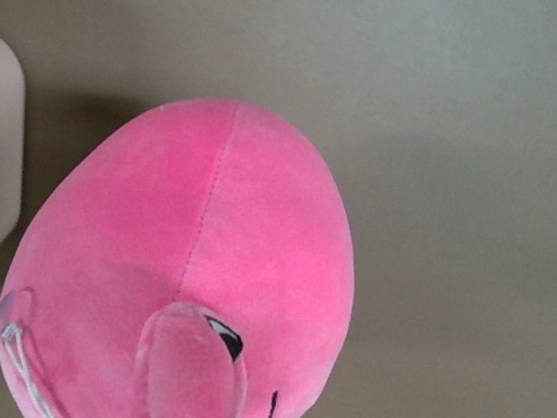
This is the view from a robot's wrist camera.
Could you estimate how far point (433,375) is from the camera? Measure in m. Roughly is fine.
0.55
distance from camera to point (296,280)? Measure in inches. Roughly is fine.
7
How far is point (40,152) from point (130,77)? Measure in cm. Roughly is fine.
11
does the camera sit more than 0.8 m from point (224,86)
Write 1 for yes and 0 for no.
0
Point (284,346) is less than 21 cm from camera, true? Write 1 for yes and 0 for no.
1
